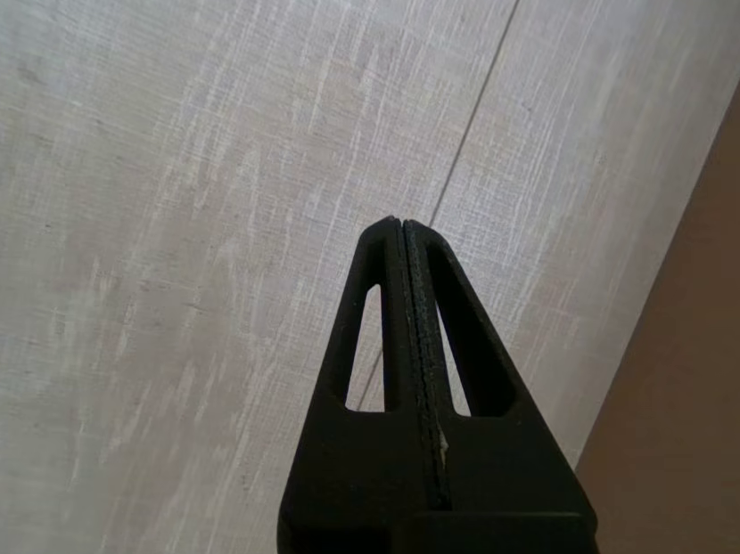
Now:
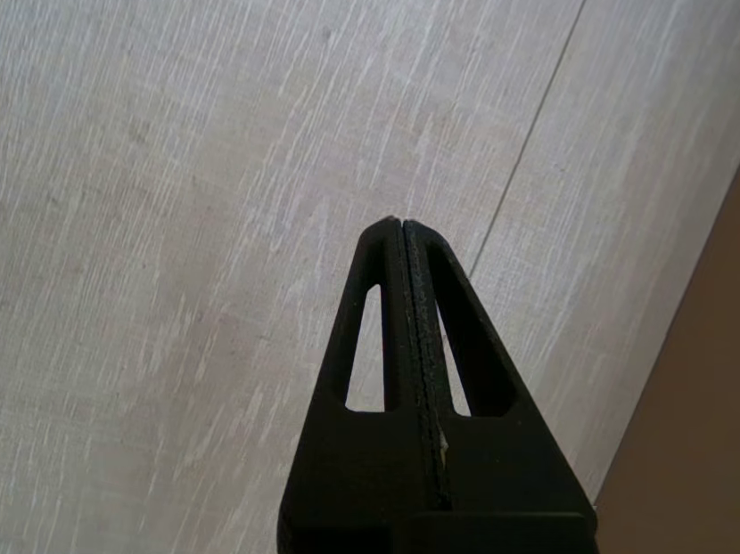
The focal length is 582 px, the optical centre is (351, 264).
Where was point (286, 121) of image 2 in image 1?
[206, 54]
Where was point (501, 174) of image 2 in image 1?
[460, 114]
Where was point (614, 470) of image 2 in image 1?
[591, 442]
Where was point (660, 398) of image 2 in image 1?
[640, 364]
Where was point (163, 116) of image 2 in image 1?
[57, 49]
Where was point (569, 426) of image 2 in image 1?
[541, 396]
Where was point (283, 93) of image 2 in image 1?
[201, 20]
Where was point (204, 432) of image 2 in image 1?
[130, 413]
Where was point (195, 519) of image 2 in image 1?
[126, 508]
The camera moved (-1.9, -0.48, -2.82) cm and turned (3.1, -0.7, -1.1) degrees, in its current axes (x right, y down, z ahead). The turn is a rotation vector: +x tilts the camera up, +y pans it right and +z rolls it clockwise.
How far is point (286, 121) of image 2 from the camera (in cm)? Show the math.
Same point in image 1: (206, 54)
Lens distortion: small
Without the rotation = (206, 54) rotated by (-3.1, 0.7, 1.1) degrees = (220, 87)
Parallax in x = 220 − 286 = -66 px
Pixels from centre = 220 − 351 = -131 px
Depth = (focal length × move right − pixels from centre × move ahead) ÷ parallax = (582 × (-1.9) − (-131) × (-2.82)) ÷ (-66) = (-1105.8 − 369.42) ÷ (-66) = -1475.22 ÷ (-66) = 22.4 cm
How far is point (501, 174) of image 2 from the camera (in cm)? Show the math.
Same point in image 1: (460, 114)
Lens distortion: small
Without the rotation = (460, 114) rotated by (-3.1, 0.7, 1.1) degrees = (469, 149)
Parallax in x = 469 − 501 = -32 px
Pixels from centre = 469 − 351 = 118 px
Depth = (focal length × move right − pixels from centre × move ahead) ÷ parallax = (582 × (-1.9) − 118 × (-2.82)) ÷ (-32) = (-1105.8 − (-332.76)) ÷ (-32) = -773.04 ÷ (-32) = 24.2 cm
